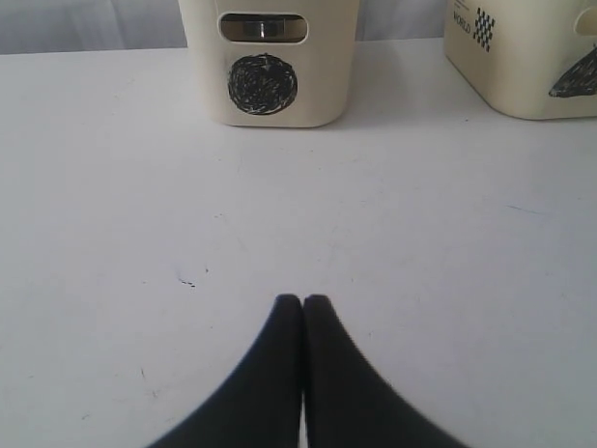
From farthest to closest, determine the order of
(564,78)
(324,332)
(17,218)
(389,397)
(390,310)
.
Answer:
1. (564,78)
2. (17,218)
3. (390,310)
4. (324,332)
5. (389,397)

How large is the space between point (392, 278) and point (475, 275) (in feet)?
0.191

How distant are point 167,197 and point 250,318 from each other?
152 mm

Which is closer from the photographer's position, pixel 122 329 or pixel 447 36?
pixel 122 329

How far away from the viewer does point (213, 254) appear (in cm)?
35.0

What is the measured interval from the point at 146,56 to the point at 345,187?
39.0 centimetres

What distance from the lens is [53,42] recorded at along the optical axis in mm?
713

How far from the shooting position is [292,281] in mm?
329

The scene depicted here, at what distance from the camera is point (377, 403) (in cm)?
7.3

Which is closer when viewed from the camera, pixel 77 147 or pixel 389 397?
pixel 389 397

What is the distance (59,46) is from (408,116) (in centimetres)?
54.6

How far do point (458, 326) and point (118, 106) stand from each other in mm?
428

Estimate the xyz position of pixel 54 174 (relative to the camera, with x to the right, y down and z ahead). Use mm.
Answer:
(-221, -45, 431)

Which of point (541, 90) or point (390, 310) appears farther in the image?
point (541, 90)

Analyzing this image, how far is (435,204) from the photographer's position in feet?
1.303

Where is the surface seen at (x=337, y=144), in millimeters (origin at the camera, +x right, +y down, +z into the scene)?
(39, -80, 471)

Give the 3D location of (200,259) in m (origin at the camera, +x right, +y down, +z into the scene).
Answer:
(-0.071, 0.026, 0.347)

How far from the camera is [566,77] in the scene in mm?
461

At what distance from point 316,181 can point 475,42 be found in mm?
268

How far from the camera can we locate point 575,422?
0.256m

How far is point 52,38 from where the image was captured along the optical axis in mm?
709

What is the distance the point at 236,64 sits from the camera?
1.440 feet

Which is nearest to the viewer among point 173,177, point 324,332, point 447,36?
point 324,332
